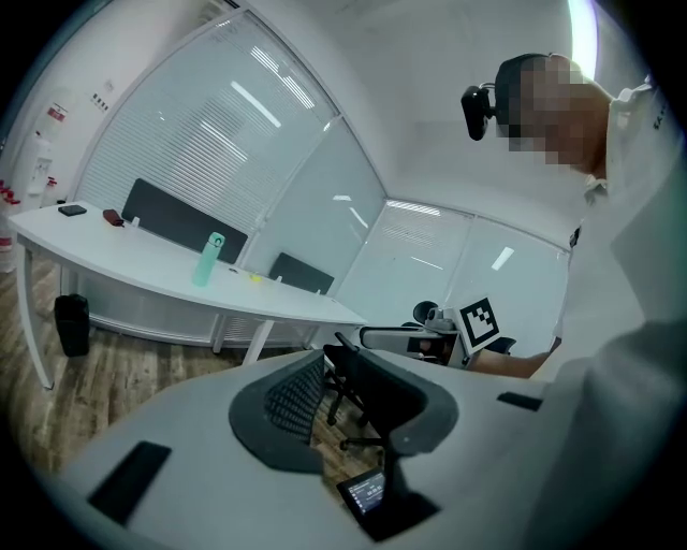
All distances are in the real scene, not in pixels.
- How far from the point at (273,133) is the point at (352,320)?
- 1.65 metres
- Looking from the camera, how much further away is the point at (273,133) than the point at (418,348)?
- 0.70 metres
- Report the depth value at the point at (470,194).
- 1.54 metres
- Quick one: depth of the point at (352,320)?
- 1.46 metres
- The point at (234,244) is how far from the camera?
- 0.99 metres
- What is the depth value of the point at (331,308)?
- 1.49 metres
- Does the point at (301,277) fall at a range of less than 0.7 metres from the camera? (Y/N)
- N
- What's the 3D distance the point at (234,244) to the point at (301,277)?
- 0.70 metres
